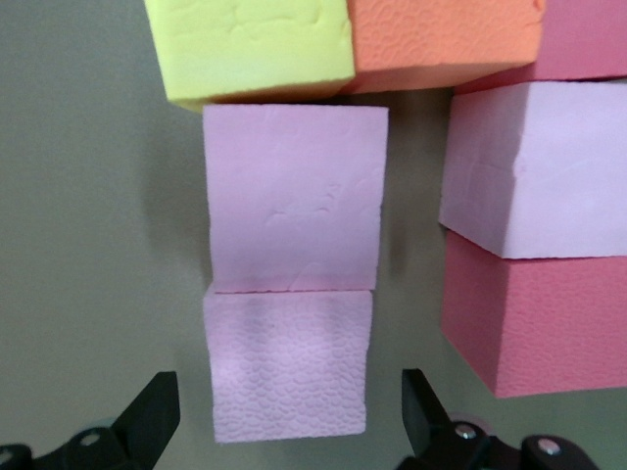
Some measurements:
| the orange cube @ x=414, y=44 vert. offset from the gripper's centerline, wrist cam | up 12.3 cm |
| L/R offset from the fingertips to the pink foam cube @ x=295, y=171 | right 0.4 cm |
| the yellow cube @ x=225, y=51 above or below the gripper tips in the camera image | above |
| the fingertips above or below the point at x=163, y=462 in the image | above |
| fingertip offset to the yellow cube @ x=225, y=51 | left 1.6 cm, then up 12.0 cm, then back 3.9 cm |
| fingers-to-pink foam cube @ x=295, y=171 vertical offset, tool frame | up 8.5 cm |
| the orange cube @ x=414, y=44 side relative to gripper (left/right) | right |
